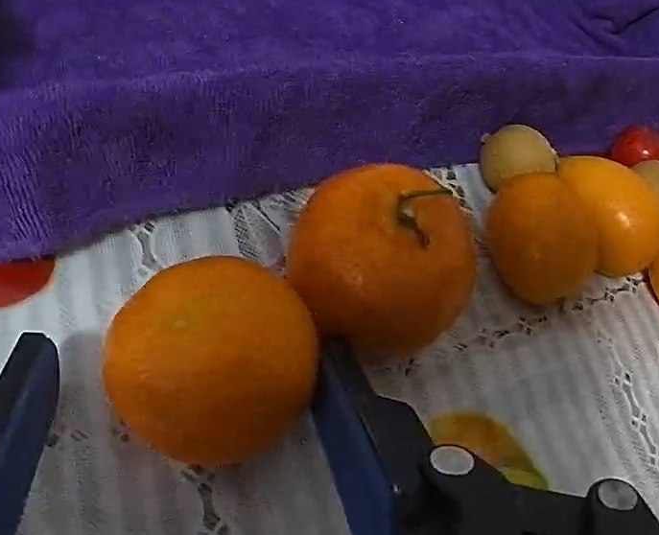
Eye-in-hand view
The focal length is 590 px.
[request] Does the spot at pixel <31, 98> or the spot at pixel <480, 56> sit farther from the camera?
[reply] spot at pixel <480, 56>
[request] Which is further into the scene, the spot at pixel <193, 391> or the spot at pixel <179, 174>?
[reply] spot at pixel <179, 174>
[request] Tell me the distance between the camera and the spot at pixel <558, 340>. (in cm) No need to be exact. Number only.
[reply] 16
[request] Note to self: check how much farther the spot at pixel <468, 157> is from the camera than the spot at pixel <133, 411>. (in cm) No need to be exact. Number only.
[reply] 8
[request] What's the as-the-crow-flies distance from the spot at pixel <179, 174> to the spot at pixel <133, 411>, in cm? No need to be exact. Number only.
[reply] 6
